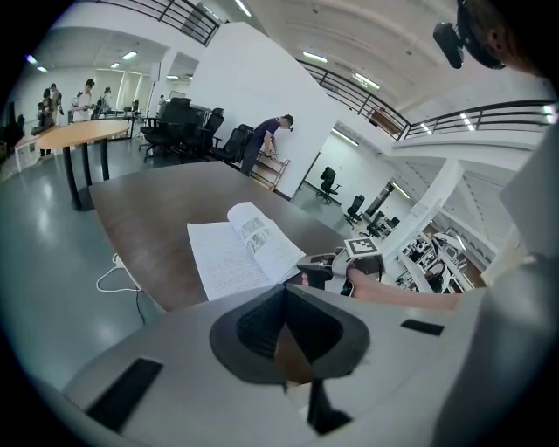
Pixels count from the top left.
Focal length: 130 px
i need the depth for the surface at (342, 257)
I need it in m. 0.24 metres
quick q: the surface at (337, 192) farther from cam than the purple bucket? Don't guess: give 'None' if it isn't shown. None
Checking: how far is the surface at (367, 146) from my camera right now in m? 4.06 metres
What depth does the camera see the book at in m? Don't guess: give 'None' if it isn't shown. 0.35 metres
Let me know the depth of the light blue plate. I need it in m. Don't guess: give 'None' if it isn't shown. None
